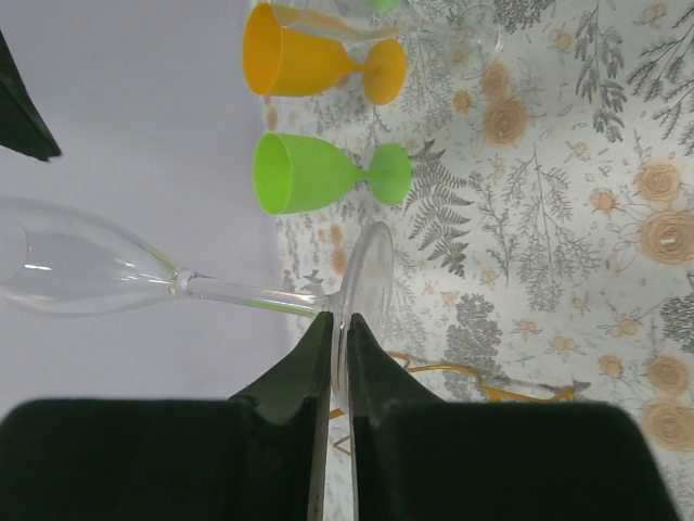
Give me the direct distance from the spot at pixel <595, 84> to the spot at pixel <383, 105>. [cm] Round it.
Approximately 25 centimeters.
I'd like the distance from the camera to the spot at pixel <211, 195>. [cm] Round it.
That's 72 centimeters.
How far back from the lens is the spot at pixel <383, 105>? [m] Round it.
0.52 meters, roughly.
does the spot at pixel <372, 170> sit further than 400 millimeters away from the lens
yep
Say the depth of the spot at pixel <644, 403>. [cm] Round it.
Around 34 centimeters.
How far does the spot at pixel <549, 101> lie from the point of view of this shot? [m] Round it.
The depth is 0.36 meters.
